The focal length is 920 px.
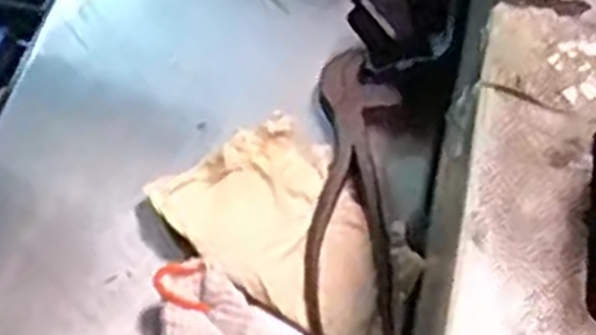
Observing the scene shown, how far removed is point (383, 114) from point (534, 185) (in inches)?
8.54

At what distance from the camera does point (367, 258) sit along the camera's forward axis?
17.76 inches

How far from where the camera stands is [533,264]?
283 mm

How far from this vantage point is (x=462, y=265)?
0.281 meters

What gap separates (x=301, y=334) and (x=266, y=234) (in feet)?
0.170

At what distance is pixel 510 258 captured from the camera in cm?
28.4

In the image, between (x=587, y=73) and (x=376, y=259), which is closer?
(x=587, y=73)

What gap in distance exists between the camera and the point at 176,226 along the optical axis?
44.5 centimetres

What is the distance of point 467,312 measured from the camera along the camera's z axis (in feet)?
0.891

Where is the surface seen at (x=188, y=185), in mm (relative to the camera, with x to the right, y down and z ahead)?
(-54, 9, 460)

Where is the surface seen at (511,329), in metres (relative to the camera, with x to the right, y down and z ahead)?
(0.064, 0.049, 0.269)

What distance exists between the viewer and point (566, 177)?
30.1 centimetres

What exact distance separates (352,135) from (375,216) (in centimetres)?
4.9

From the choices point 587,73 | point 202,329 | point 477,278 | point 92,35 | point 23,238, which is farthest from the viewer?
point 92,35

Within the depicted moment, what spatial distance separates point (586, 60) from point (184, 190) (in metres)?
0.212

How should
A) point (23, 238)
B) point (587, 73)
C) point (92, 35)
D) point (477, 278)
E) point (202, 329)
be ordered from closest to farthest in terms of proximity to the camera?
1. point (477, 278)
2. point (587, 73)
3. point (202, 329)
4. point (23, 238)
5. point (92, 35)

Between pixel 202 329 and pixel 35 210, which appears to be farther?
pixel 35 210

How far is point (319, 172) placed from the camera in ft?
1.563

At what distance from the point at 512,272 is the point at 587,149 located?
2.22 inches

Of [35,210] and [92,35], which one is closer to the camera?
[35,210]

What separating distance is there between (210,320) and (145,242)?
2.87 inches

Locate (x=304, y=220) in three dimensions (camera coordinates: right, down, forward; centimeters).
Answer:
(0.3, 2.7, 46.0)

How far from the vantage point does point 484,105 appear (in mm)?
318
